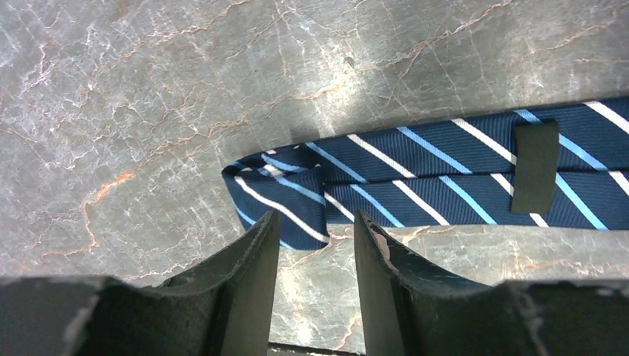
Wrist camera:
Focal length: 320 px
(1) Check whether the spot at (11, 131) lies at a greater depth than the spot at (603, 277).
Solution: yes
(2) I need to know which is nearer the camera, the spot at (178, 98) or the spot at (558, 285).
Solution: the spot at (558, 285)
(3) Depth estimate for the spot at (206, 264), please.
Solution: 87 mm
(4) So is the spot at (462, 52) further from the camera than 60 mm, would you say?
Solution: yes
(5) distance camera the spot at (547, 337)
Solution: 30 mm
